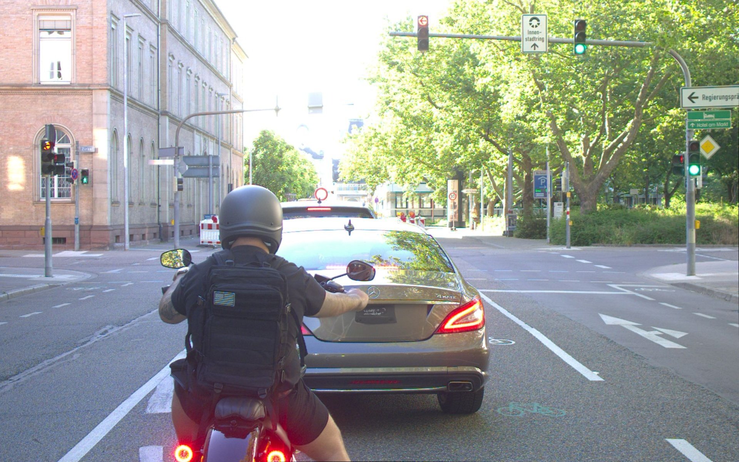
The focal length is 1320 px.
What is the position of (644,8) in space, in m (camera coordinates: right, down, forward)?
(11.72, -9.16, 55.79)

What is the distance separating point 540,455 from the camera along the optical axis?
27.2ft

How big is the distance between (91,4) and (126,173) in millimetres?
6535

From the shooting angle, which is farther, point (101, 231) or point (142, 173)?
point (142, 173)

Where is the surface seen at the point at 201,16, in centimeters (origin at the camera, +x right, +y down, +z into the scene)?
(-878, -1100, 6972)

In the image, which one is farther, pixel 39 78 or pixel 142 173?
pixel 142 173

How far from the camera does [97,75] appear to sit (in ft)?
158

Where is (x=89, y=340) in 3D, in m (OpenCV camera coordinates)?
(-3.34, 1.37, 15.85)

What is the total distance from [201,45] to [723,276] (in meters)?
43.6

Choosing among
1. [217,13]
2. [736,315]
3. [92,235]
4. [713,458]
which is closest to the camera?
[713,458]

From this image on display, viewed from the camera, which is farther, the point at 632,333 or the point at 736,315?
the point at 736,315

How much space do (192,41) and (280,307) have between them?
62.1 metres

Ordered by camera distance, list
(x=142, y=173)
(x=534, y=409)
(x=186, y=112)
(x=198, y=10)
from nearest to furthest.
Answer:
(x=534, y=409)
(x=142, y=173)
(x=186, y=112)
(x=198, y=10)

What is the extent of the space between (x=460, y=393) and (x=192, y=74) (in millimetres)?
59245

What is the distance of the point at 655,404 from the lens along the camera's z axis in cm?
1041

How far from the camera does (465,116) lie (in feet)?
242

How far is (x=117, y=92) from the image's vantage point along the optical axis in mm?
48276

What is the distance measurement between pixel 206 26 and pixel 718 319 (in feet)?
181

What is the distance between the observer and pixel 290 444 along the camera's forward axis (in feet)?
16.2

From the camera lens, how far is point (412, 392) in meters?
8.50

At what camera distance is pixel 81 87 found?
4822 centimetres

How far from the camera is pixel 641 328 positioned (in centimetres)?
1726

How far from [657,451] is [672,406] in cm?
201
